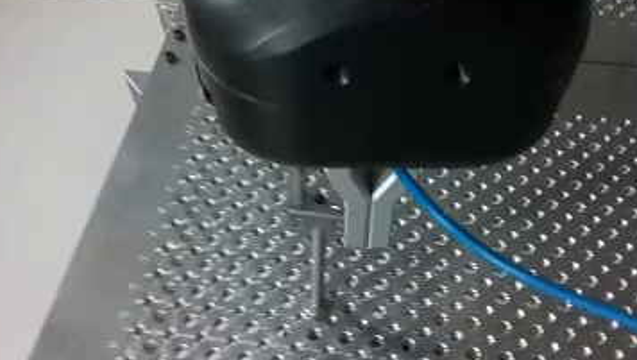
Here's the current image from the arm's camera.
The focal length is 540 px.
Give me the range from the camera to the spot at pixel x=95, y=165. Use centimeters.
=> 42.4 cm
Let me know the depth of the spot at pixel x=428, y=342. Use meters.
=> 0.337 m
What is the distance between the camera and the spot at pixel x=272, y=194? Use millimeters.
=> 404 mm
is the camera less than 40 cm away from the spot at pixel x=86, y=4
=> no
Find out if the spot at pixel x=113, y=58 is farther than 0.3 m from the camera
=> yes
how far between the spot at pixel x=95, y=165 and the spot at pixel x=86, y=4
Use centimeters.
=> 20.6 cm
